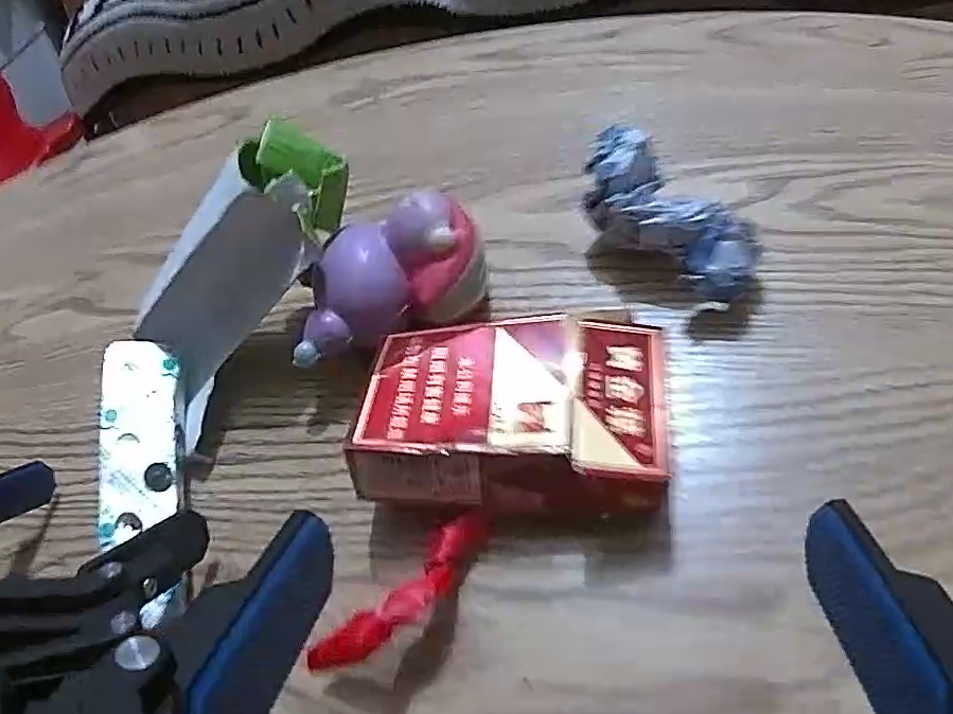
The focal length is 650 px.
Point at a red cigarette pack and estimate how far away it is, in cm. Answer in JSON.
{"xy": [518, 415], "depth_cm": 17.8}
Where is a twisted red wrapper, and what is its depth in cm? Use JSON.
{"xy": [454, 545], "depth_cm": 17.7}
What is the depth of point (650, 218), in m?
0.23
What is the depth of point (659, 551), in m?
0.18
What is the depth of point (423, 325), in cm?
22.5
